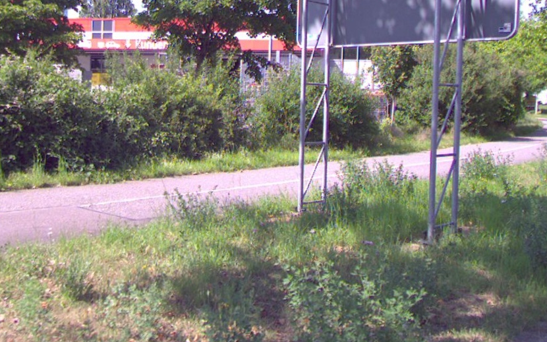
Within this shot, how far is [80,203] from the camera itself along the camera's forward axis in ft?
28.9

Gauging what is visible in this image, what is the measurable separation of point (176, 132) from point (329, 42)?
6.28m

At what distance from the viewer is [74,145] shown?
11.8 metres

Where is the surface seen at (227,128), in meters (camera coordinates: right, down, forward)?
(-1.10, -0.95, 15.52)

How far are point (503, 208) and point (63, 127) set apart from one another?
7279 millimetres

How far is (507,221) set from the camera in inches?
328

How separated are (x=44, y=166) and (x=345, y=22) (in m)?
5.92

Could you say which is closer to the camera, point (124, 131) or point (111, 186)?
point (111, 186)

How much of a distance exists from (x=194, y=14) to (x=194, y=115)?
812 centimetres

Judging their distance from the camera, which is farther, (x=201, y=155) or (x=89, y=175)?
(x=201, y=155)

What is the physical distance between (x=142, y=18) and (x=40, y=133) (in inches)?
451

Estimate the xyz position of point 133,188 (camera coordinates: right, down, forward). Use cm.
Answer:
(-223, 29, 1031)

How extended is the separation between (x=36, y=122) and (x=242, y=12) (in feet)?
36.6

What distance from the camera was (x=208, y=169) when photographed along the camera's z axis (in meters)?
13.6

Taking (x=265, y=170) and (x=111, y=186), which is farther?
(x=265, y=170)

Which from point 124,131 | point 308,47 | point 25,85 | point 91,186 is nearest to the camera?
point 308,47

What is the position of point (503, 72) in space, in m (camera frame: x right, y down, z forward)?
(10.78, -4.59, 33.40)

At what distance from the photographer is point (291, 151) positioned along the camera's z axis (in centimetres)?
1693

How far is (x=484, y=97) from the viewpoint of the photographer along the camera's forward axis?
29690 mm

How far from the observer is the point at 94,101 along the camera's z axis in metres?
12.8

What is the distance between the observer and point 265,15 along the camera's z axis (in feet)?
73.3

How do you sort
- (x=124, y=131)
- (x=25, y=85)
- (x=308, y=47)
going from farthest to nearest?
(x=124, y=131)
(x=25, y=85)
(x=308, y=47)

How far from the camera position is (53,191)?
32.1 feet
